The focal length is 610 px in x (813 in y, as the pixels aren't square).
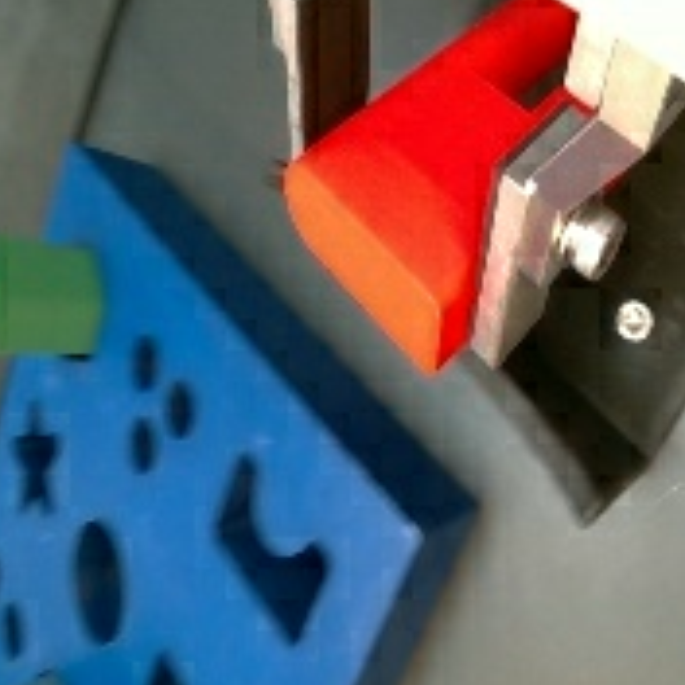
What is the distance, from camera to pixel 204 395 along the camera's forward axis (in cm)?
24.3

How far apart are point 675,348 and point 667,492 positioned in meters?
0.035

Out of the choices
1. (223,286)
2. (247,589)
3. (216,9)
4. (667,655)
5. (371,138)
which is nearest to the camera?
(371,138)

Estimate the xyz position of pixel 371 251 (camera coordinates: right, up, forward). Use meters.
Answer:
(0.007, 0.016, 0.140)

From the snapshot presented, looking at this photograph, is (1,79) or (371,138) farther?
(1,79)

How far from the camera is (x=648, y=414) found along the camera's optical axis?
18.8cm

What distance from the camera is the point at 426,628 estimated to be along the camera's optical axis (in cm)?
23.9

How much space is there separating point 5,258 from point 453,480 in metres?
0.191

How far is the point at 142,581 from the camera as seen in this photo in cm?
26.4

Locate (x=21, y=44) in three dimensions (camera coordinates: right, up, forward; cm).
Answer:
(-18.2, 12.7, 35.3)

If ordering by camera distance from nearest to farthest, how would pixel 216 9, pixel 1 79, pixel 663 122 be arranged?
pixel 663 122 → pixel 216 9 → pixel 1 79

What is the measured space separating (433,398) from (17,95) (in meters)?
0.284

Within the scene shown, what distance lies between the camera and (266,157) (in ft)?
0.962

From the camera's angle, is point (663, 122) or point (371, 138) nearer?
point (663, 122)

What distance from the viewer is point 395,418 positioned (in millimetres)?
247

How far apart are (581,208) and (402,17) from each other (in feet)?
0.551

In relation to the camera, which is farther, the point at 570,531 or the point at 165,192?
the point at 165,192

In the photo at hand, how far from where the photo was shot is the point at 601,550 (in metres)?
0.201

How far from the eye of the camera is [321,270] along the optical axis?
0.273 m

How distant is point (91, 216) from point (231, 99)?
0.080 m

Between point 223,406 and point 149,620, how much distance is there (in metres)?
0.082

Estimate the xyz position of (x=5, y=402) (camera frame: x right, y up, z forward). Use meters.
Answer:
(-0.180, -0.024, 0.333)

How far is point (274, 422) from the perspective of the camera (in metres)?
0.221
